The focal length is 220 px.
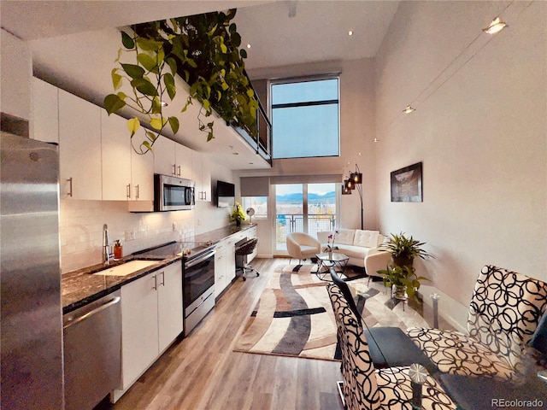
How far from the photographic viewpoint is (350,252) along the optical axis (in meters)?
4.76

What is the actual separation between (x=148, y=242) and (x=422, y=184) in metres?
3.89

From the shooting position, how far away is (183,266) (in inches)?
93.6

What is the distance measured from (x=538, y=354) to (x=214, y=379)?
2.18m

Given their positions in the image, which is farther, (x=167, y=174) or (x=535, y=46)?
(x=167, y=174)

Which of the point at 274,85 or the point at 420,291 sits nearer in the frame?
the point at 420,291

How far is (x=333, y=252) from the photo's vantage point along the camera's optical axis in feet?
15.9

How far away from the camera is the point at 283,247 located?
611 centimetres

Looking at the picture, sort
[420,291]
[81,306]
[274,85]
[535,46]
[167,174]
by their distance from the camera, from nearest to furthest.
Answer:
[81,306] < [535,46] < [420,291] < [167,174] < [274,85]

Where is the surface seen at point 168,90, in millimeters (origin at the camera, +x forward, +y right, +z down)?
(950, -460, -505)

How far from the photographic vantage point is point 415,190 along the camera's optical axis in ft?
11.1

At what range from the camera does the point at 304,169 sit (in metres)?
5.77

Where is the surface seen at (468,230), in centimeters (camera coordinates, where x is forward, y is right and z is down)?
(229, 207, 27)

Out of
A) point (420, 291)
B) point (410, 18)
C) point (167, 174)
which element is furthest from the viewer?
point (410, 18)

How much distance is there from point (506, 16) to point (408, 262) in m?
2.80

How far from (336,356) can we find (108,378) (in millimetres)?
1887

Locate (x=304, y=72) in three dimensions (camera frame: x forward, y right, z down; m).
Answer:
(5.43, 0.78, -3.34)

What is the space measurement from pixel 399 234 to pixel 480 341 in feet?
9.00

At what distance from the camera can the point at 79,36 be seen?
3.64ft

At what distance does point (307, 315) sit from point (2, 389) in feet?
8.84

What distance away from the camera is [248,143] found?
131 inches

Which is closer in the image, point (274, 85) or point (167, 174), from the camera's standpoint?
point (167, 174)

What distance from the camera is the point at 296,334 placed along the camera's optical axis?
247 centimetres
